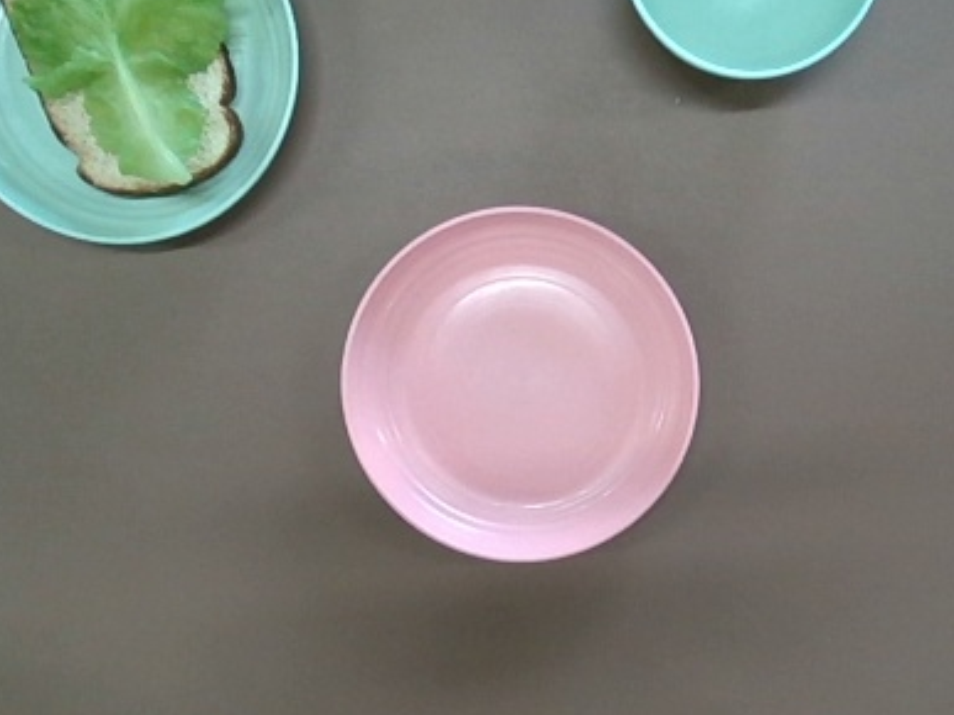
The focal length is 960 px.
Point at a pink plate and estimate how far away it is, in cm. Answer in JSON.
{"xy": [521, 373], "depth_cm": 55.0}
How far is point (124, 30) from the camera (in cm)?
49.4
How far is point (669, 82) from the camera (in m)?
0.531
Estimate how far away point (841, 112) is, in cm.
53.2
